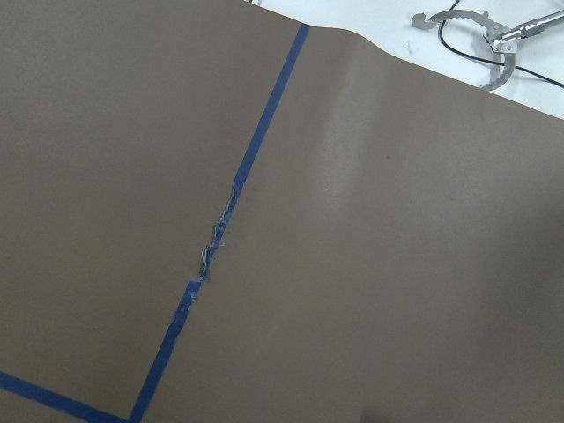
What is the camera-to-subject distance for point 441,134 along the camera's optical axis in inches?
15.94

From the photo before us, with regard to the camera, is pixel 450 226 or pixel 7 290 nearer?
pixel 7 290

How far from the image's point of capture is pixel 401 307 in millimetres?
343

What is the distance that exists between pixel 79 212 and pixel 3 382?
13.4cm

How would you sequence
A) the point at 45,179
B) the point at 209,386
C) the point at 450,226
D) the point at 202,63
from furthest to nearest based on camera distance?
the point at 202,63, the point at 450,226, the point at 45,179, the point at 209,386

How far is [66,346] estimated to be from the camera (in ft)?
0.997

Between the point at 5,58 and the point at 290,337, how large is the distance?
1.177 feet

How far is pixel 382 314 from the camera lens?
0.340m

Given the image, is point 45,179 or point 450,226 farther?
point 450,226

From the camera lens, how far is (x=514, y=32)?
1.866 ft

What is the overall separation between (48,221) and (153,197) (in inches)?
3.34

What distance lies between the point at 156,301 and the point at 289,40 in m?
0.286

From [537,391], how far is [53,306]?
0.391 metres

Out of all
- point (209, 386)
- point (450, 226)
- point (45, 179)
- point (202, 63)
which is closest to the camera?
point (209, 386)

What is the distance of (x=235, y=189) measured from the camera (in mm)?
360

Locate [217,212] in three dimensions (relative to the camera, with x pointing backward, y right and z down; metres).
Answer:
(-0.352, -0.056, -0.001)

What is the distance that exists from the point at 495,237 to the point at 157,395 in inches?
12.48

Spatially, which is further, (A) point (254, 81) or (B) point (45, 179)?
(A) point (254, 81)

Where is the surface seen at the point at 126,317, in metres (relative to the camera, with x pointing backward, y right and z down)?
(-0.316, -0.120, 0.080)

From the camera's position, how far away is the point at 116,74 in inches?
15.10

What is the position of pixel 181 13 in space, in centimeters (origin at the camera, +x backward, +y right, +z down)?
(-41.5, -10.2, -20.3)

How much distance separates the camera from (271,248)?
0.347 meters

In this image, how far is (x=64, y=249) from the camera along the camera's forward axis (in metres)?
0.327
